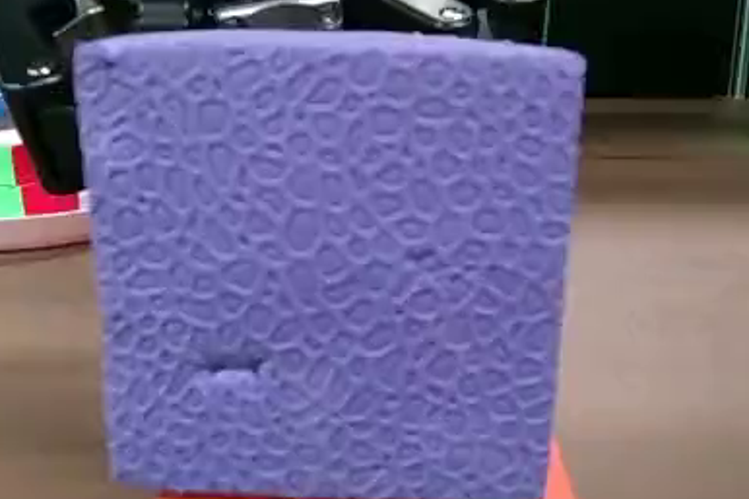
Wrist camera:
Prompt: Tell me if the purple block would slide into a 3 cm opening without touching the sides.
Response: no

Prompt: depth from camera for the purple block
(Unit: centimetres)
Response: 9.0 cm

